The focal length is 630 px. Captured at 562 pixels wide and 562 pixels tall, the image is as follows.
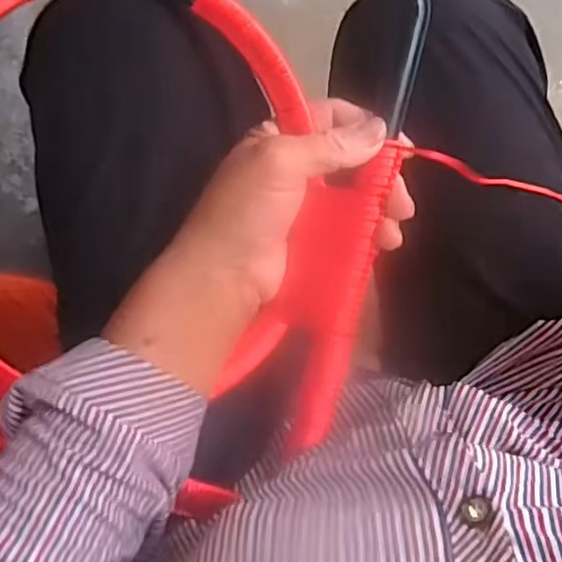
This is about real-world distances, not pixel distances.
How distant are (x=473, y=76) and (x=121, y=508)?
327 mm

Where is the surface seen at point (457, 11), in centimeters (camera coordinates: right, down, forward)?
(11.7, -17.8, 39.4)

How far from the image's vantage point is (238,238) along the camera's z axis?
31.7 centimetres

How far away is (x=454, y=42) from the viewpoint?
0.397 m

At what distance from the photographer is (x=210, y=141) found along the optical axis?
37.4cm

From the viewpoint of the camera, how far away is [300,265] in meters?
0.353

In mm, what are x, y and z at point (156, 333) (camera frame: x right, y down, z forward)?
(-61, 25, 327)

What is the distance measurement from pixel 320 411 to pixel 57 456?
0.443 ft

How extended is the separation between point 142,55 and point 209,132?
0.056 m

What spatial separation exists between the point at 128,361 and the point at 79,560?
9.6cm

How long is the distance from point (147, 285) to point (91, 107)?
11.0cm

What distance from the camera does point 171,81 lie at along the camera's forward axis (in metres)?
0.356

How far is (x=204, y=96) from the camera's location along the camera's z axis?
1.204 feet

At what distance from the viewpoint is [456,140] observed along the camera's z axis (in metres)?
0.407

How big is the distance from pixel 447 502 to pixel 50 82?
1.042 feet

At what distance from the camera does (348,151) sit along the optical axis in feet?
1.032

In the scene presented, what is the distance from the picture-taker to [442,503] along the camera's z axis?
0.991 feet

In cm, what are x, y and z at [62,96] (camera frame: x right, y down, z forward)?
(-12.5, -10.9, 37.2)
